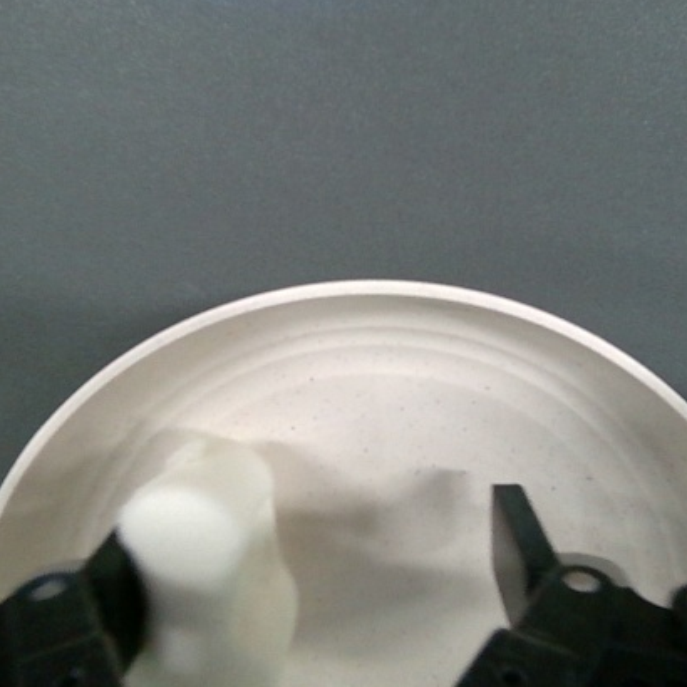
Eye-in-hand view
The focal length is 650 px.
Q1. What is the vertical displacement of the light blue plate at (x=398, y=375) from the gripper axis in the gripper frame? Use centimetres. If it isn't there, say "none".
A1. none

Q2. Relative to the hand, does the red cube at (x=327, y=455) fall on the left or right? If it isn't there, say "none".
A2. none

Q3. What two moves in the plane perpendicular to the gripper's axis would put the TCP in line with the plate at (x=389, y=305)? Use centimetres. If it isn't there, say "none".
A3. 1.3cm to the right; 5.9cm up

